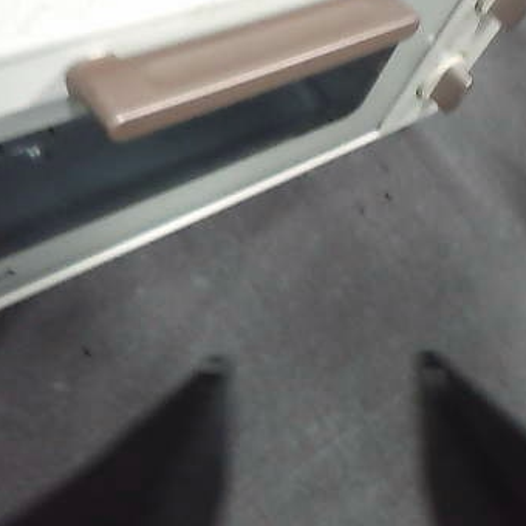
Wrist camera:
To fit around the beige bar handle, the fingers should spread 2.5 centimeters.
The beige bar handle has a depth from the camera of 21.5 centimeters.
